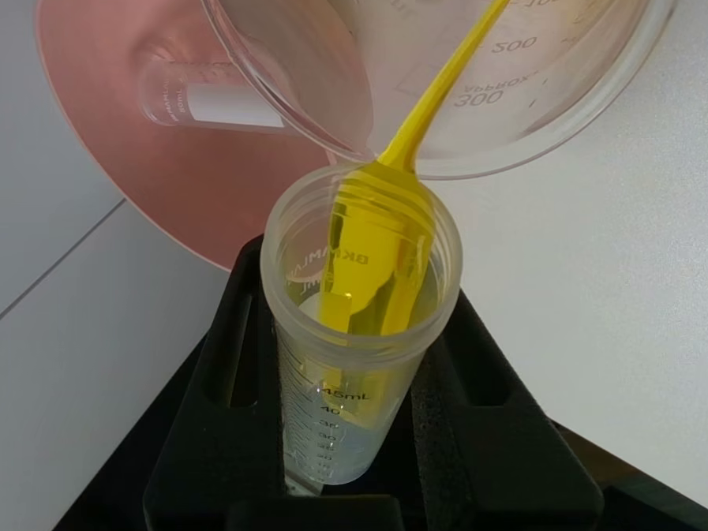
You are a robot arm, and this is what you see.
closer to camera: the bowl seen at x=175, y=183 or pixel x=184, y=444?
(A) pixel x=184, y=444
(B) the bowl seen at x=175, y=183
(A) pixel x=184, y=444

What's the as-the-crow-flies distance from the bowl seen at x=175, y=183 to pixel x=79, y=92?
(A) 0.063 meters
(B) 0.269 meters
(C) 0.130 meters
(A) 0.063 meters

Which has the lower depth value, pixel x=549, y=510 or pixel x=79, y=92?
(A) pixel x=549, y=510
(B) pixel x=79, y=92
(A) pixel x=549, y=510

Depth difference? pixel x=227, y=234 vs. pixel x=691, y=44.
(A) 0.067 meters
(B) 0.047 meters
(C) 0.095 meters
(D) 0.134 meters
(C) 0.095 meters

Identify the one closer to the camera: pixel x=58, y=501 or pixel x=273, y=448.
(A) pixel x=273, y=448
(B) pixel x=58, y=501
(A) pixel x=273, y=448

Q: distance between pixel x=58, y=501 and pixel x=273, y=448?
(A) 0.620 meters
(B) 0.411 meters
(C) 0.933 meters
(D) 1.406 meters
(A) 0.620 meters

